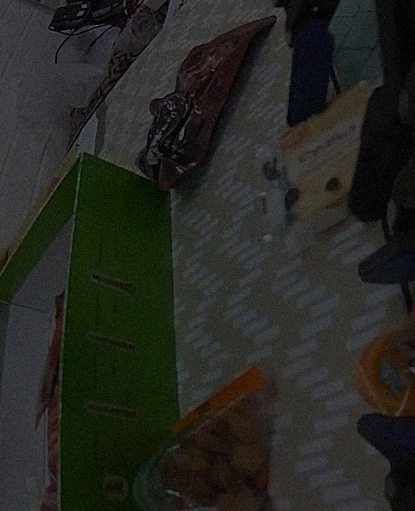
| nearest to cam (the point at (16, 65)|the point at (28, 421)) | the point at (28, 421) |
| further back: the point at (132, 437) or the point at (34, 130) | the point at (34, 130) |
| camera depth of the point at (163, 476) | 18 cm |
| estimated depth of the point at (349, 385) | 18 cm |
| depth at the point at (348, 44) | 24 cm |
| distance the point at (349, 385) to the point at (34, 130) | 102 cm |
